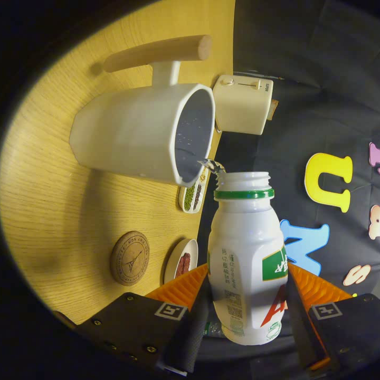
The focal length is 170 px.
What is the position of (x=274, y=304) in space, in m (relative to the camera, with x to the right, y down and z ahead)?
(0.047, 0.087, 0.079)

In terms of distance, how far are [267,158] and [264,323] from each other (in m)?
0.64

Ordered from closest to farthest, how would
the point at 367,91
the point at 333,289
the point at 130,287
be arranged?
the point at 333,289
the point at 130,287
the point at 367,91

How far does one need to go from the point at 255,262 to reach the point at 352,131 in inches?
35.38

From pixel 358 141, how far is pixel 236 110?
2.194ft

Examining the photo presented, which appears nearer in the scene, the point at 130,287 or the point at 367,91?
the point at 130,287

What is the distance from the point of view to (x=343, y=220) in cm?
49.4

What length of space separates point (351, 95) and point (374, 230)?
0.84m

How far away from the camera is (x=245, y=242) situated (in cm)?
8.1

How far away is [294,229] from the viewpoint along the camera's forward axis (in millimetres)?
557

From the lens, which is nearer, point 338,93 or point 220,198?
point 220,198

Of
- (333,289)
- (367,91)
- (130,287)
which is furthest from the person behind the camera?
(367,91)

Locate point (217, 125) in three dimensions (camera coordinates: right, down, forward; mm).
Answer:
(68, -216, 470)

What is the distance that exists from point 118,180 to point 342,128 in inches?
34.76

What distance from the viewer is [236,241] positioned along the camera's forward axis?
8.4 cm

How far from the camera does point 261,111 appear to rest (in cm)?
35.3

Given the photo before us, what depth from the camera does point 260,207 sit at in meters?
0.09

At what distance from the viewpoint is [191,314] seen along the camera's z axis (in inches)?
2.64

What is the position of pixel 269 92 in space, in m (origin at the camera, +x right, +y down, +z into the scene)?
(0.155, -0.261, 0.304)

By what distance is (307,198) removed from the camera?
21.81 inches

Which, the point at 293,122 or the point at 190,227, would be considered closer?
the point at 190,227

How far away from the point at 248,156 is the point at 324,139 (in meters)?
0.36

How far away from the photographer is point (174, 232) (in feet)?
1.13
